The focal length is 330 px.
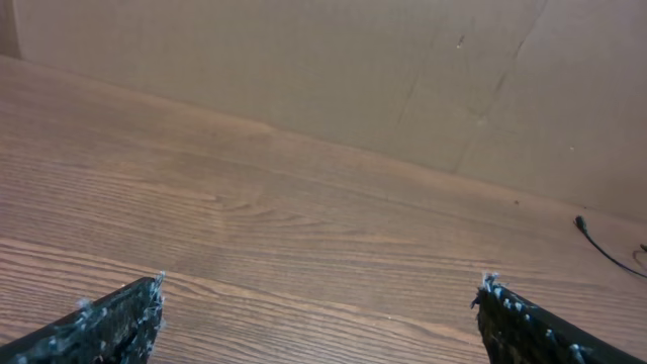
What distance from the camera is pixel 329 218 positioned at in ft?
1.356

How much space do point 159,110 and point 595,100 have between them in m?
0.759

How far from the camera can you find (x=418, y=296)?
0.339 m

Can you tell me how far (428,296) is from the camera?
1.126 ft

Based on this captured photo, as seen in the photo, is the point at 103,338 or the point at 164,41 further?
the point at 164,41

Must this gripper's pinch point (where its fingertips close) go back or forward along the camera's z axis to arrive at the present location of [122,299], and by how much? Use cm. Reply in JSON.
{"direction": "back", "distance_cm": 1.7}

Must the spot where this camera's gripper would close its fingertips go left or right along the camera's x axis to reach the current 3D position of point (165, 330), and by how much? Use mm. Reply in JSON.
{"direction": "left", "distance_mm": 118}

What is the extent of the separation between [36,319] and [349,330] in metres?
0.231

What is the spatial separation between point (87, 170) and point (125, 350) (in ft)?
1.204

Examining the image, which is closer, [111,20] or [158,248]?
[158,248]

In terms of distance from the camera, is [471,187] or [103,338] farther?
[471,187]

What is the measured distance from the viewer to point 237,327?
0.260 metres

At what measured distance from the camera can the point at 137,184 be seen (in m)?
0.372

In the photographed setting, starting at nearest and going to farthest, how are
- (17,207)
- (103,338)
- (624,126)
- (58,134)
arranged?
(103,338) < (17,207) < (58,134) < (624,126)

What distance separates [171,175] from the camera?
0.404m

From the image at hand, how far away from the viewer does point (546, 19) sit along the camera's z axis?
0.519m

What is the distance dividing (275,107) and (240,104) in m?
0.065

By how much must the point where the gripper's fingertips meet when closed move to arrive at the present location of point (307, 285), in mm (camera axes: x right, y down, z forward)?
(-16, 65, 219)

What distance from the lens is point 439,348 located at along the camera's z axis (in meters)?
0.292

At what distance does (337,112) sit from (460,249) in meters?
0.317

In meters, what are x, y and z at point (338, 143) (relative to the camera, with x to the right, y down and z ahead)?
(0.024, -0.075, 0.621)

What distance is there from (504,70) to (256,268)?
525 mm

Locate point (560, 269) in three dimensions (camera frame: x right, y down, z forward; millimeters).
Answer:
(329, 121, 454)

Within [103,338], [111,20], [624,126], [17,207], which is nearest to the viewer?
[103,338]

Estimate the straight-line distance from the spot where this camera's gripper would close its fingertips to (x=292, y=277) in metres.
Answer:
0.232

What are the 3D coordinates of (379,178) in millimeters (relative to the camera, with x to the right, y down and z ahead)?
(90, -7, 543)

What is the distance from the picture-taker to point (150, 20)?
0.532 meters
